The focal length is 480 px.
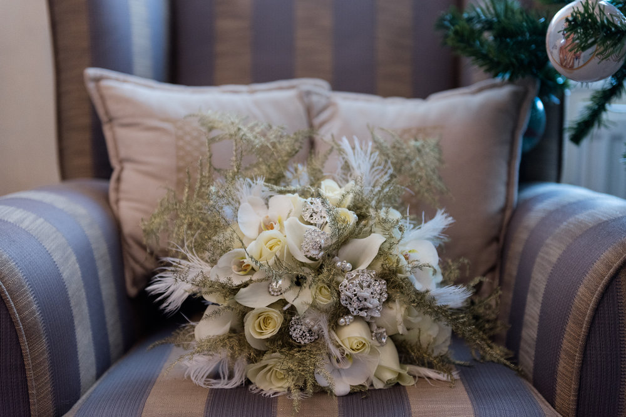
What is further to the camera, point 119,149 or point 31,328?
point 119,149

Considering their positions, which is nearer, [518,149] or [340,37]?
[518,149]

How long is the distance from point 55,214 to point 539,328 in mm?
769

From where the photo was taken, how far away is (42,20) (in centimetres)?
138

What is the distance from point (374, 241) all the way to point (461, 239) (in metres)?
0.36

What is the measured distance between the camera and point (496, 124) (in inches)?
37.3

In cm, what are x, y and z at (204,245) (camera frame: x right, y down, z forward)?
(-16, 5, 69)

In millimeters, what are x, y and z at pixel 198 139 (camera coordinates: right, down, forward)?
(-224, -134, 931)

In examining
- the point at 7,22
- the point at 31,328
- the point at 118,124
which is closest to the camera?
the point at 31,328

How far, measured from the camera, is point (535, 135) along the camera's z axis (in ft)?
3.43

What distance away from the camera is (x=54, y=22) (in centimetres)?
110

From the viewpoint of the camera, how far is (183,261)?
0.67 m

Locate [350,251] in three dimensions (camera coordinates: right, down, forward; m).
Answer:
(0.05, 0.06, 0.65)

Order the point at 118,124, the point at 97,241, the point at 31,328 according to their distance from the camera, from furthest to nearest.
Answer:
the point at 118,124 → the point at 97,241 → the point at 31,328

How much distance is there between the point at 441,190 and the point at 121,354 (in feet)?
2.13

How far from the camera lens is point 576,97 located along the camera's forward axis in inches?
60.9

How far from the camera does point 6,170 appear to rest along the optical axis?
1431 millimetres

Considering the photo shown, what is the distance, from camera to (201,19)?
130 centimetres

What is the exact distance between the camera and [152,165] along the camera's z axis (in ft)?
3.07

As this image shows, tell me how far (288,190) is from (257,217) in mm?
68

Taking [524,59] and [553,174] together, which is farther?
[553,174]

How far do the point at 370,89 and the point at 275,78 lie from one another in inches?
10.1

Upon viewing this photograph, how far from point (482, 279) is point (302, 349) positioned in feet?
0.93
